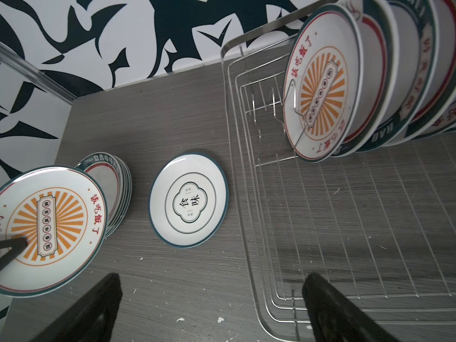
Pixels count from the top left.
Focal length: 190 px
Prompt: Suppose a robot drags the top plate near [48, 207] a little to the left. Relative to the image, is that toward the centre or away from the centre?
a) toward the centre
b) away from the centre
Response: b

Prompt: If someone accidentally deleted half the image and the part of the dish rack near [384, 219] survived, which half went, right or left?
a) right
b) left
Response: b

